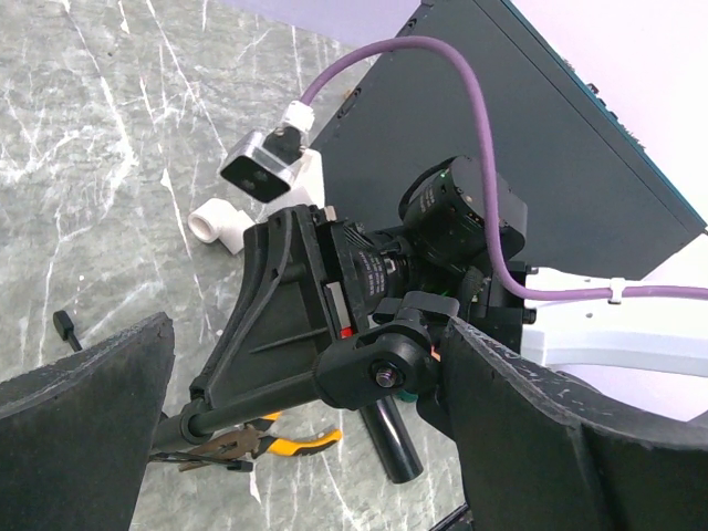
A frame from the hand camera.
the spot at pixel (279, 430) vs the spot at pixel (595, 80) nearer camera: The spot at pixel (279, 430).
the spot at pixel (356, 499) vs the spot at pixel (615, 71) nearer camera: The spot at pixel (356, 499).
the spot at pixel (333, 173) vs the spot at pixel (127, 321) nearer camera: The spot at pixel (127, 321).
